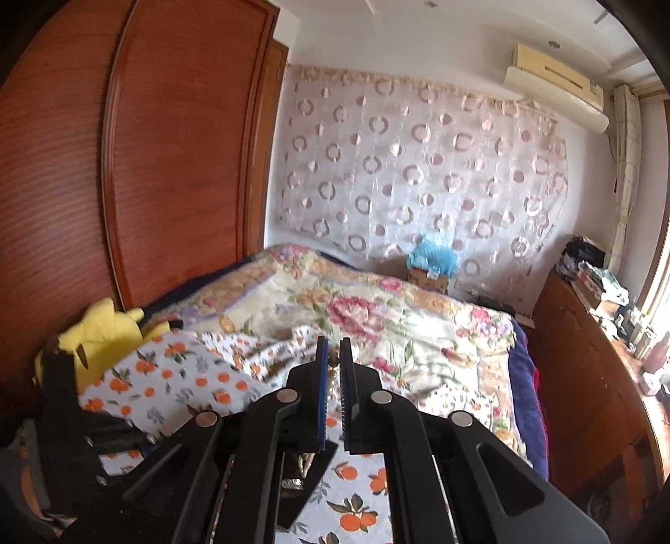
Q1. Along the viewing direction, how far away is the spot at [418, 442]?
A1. 5.8 centimeters

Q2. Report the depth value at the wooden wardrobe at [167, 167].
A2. 73.2 centimeters

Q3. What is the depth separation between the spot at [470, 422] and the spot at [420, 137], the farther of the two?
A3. 150.7 centimeters

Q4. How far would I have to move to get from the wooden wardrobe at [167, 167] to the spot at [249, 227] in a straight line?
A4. 66.0 centimeters

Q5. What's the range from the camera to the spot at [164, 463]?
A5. 4.4 centimeters

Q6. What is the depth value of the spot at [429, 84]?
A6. 136.1 centimeters

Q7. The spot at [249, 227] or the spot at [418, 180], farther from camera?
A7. the spot at [418, 180]

